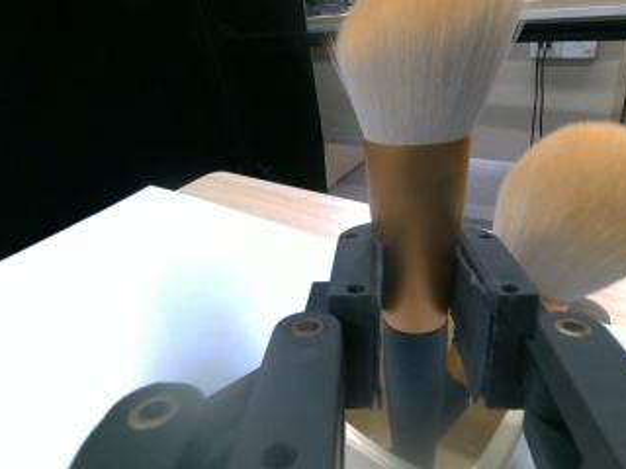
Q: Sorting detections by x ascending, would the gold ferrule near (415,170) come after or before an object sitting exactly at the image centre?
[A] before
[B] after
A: [B] after
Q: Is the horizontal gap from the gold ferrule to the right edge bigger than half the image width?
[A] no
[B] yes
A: [A] no
